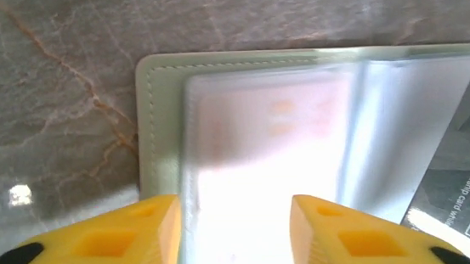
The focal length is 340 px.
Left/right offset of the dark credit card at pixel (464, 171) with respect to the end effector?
Right: 9.7 centimeters.
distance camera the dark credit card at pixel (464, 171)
Approximately 14.0 centimeters.
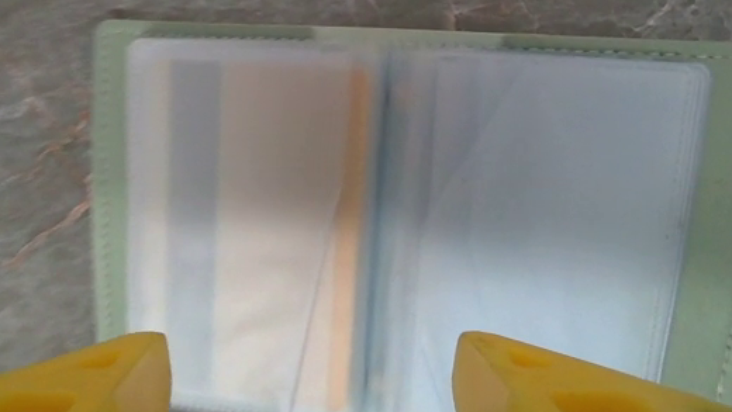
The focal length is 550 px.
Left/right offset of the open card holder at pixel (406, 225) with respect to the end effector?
Right: 2.2 centimeters.
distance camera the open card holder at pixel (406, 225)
Approximately 13.0 centimeters.
